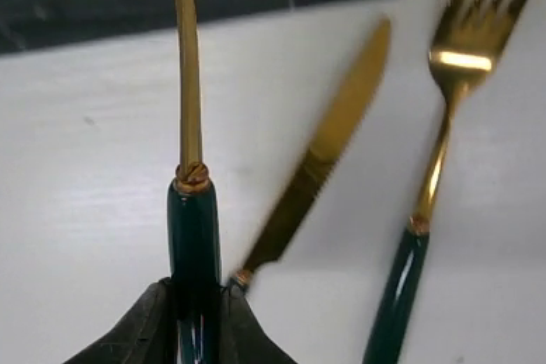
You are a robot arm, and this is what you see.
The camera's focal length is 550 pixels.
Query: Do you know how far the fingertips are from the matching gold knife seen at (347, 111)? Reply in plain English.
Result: The fingertips are 9.5 centimetres from the matching gold knife seen at (347, 111).
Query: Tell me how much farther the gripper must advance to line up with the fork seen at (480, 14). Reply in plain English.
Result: About 8.5 centimetres, forward only.
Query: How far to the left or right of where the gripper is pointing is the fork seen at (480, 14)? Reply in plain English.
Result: Estimate: 9.0 centimetres to the right.
